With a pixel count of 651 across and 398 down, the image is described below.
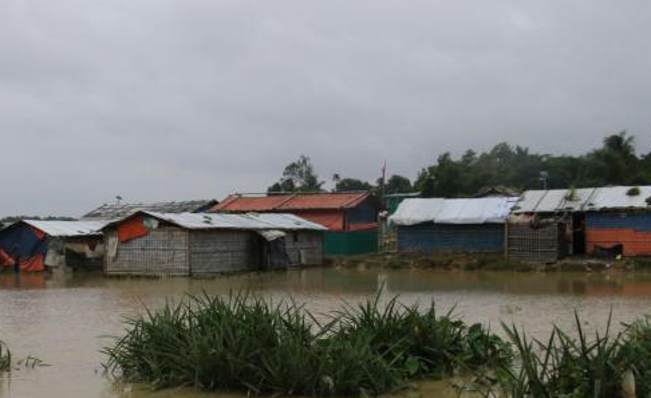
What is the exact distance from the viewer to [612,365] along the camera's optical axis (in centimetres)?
606

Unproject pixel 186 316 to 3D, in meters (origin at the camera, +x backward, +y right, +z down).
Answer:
(-7.55, -1.35, 1.15)

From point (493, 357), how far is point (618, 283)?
13534mm

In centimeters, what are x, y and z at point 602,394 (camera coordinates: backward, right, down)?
(-598, 207, 147)

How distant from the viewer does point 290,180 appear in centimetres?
5213

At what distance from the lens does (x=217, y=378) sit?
22.0ft

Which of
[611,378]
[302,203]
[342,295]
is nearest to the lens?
[611,378]

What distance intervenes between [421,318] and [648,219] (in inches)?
747

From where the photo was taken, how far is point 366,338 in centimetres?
699

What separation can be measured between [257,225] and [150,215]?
434 centimetres

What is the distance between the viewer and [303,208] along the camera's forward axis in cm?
3316

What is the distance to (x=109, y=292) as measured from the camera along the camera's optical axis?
1751 cm

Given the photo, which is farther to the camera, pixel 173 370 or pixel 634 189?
pixel 634 189

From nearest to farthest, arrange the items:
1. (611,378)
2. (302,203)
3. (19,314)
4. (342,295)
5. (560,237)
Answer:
(611,378) → (19,314) → (342,295) → (560,237) → (302,203)

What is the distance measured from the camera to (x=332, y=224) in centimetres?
3277

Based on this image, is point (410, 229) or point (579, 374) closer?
point (579, 374)

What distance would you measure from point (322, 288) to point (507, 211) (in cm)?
990

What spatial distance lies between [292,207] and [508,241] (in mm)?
10748

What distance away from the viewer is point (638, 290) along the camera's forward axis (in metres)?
18.1

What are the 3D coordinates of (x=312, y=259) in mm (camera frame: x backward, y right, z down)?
(-28897, -478, 2220)

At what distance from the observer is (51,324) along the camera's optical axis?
11.8m

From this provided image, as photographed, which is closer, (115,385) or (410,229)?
(115,385)

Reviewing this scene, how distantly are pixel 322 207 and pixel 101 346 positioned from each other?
23327 millimetres
